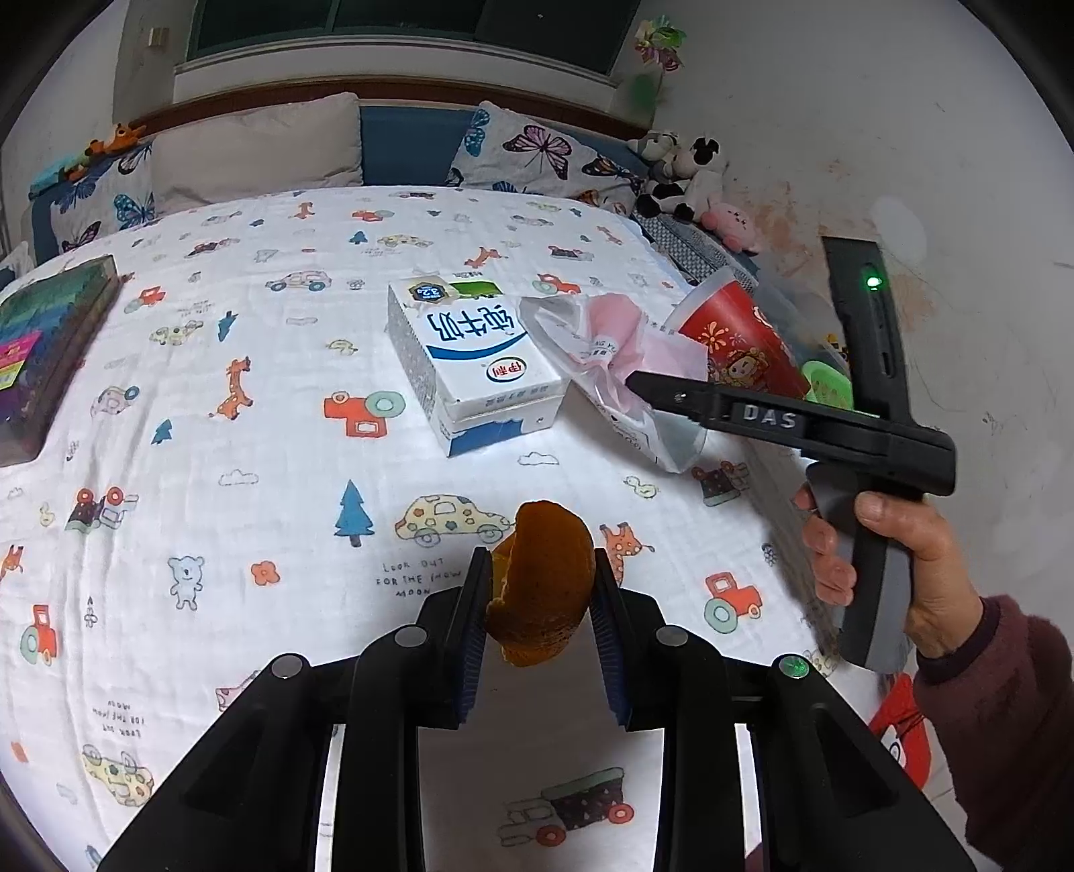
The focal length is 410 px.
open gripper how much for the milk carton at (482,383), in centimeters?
Approximately 6.7 centimeters
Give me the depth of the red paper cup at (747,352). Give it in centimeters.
Approximately 27.1 centimeters
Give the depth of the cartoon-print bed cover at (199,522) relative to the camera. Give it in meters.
Approximately 0.145 meters
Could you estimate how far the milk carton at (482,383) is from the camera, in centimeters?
Approximately 18.6 centimeters
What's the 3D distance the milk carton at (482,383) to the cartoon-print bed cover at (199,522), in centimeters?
Approximately 15.4 centimeters
